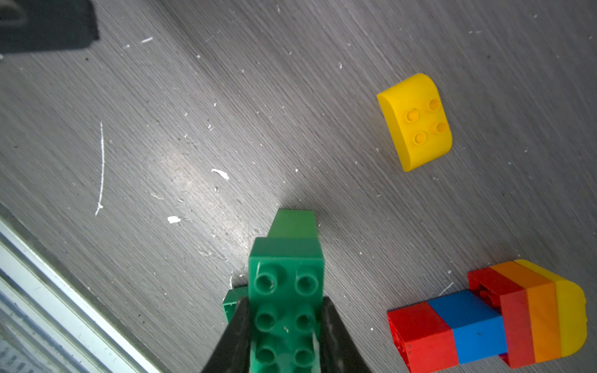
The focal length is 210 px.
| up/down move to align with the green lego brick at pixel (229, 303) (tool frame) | down by 2.8 inches |
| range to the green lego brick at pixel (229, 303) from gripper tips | 4.0 inches |
